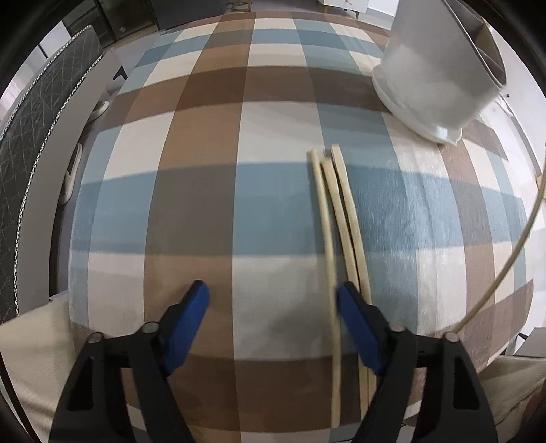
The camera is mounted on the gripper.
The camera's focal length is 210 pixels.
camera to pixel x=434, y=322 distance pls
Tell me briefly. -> 0.110 metres, roughly.
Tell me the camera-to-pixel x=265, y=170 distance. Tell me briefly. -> The camera is 0.134 metres from pixel x=265, y=170.
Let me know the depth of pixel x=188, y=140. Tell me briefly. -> About 0.141 metres.
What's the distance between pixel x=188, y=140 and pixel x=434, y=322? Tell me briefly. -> 0.230 metres or so.
